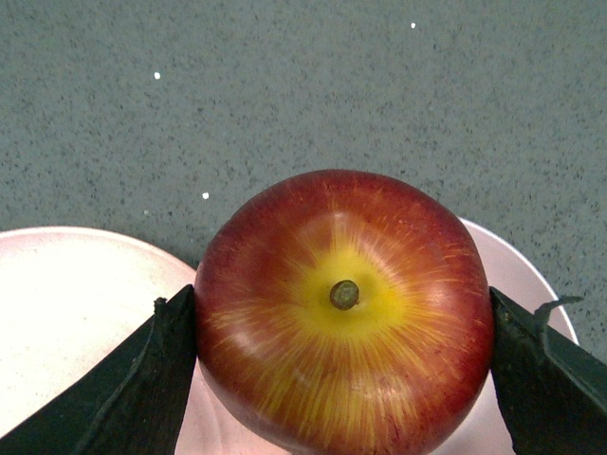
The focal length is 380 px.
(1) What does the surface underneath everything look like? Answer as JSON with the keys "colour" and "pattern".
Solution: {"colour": "dark grey", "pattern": "speckled with small light flecks"}
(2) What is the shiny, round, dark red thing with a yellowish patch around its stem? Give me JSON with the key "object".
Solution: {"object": "apple"}
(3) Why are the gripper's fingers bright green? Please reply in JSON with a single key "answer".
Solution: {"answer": "They aren't bright green; the gripper's fingers are black or dark grey."}
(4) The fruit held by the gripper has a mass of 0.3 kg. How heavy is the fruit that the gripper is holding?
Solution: The fruit has a mass of 0.3 kg.
(5) Which is the more distant of the spot at pixel (159,263) and the apple at pixel (360,227)?
Solution: The spot at pixel (159,263) is the more distant one.
